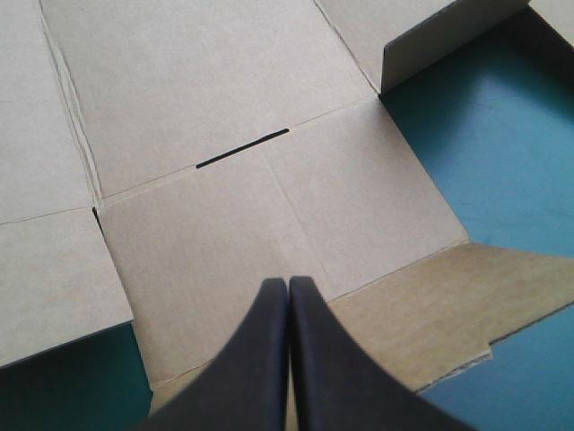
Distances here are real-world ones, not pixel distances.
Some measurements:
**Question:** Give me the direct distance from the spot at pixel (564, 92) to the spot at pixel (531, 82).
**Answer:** 20 mm

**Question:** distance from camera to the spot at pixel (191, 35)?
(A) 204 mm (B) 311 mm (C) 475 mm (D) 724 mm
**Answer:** B

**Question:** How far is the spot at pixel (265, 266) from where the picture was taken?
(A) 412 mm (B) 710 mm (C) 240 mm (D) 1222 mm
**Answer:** C

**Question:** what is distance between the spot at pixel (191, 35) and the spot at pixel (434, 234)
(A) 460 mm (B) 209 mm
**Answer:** B

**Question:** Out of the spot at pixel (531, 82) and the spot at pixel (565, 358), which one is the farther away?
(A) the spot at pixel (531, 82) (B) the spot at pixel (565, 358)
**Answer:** A

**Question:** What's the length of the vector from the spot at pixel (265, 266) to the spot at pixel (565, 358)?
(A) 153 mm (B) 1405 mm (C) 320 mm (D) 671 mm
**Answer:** A

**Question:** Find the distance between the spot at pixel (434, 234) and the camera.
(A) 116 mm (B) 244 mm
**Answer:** B

